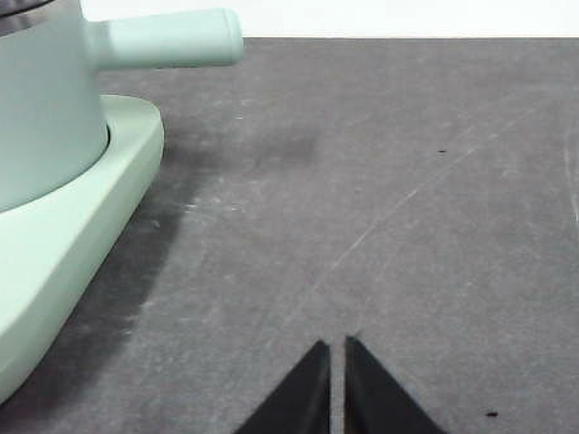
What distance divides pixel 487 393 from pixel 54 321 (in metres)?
0.189

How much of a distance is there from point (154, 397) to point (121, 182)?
11.7 centimetres

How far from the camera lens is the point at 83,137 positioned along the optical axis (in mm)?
315

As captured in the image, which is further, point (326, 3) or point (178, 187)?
point (326, 3)

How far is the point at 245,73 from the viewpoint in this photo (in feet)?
1.940

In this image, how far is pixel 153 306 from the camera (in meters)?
0.307

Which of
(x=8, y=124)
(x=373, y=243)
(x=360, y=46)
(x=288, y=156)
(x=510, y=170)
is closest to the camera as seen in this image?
(x=8, y=124)

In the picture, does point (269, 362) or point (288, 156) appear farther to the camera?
point (288, 156)

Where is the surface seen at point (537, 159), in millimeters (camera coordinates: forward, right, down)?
(420, 185, -43)

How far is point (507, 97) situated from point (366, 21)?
22.2 centimetres

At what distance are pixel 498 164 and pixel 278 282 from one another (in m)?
0.201

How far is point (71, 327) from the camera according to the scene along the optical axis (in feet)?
0.978

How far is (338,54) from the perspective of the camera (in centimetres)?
63.4

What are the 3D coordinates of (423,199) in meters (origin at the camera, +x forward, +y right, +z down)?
(0.381, 0.090, -0.012)

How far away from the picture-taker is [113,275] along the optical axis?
330 mm

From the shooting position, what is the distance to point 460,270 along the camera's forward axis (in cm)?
31.8

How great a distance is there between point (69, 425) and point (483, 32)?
0.600m

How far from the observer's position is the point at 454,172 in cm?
40.9

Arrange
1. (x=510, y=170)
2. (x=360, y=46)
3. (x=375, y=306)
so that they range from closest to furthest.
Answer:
(x=375, y=306) < (x=510, y=170) < (x=360, y=46)

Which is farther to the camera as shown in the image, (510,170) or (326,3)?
(326,3)

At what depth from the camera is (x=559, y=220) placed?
0.354 metres

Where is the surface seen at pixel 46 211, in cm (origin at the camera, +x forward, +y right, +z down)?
(28.7, -11.5, -0.2)

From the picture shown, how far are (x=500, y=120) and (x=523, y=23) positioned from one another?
240mm
